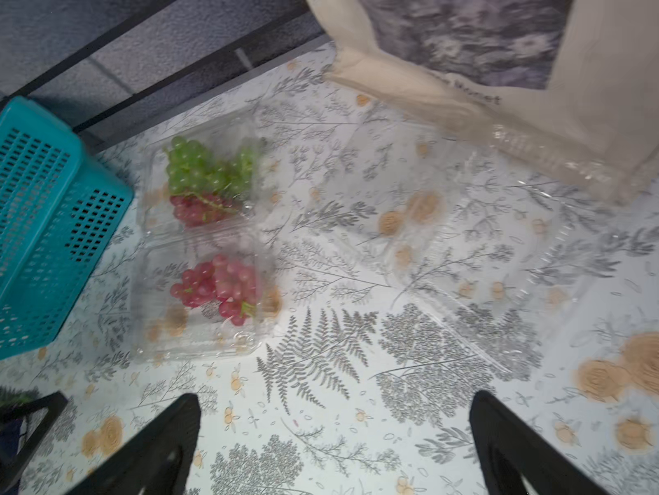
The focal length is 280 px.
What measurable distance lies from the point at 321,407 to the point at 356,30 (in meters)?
0.402

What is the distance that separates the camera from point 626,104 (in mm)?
203

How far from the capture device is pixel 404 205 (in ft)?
1.040

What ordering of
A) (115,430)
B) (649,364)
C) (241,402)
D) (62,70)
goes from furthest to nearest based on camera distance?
(62,70), (115,430), (241,402), (649,364)

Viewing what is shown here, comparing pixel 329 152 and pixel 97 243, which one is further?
pixel 97 243

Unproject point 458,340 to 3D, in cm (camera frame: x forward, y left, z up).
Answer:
(27.1, -12.6, -8.5)

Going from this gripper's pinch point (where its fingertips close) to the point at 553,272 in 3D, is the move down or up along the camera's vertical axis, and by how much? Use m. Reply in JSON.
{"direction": "up", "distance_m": 0.029}

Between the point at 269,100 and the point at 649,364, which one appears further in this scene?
the point at 269,100

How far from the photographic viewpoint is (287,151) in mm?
389

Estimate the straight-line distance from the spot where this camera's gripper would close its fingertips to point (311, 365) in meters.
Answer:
0.231

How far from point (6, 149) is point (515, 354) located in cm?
76.2

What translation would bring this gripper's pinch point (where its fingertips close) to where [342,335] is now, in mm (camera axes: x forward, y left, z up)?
(214, -14, -40)

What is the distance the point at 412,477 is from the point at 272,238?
28.3cm

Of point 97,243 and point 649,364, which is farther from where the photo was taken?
point 97,243

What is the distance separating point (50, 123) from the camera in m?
0.387

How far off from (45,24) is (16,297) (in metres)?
0.341

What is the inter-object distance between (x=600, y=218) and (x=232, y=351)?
413mm

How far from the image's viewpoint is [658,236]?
0.778 ft

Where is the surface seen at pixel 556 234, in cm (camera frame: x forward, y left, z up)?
(26.2, -21.6, 1.2)

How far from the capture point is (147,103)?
0.497 metres

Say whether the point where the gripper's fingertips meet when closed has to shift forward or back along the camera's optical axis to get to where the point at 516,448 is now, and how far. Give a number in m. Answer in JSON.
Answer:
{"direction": "back", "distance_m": 0.021}

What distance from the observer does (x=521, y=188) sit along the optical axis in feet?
0.922

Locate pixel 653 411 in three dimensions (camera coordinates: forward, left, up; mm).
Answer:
(215, -255, -120)

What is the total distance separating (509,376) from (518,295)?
69 mm

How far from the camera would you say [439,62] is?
27.0cm

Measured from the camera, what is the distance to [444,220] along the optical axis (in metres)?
0.299

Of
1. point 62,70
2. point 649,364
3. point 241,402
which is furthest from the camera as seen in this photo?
point 62,70
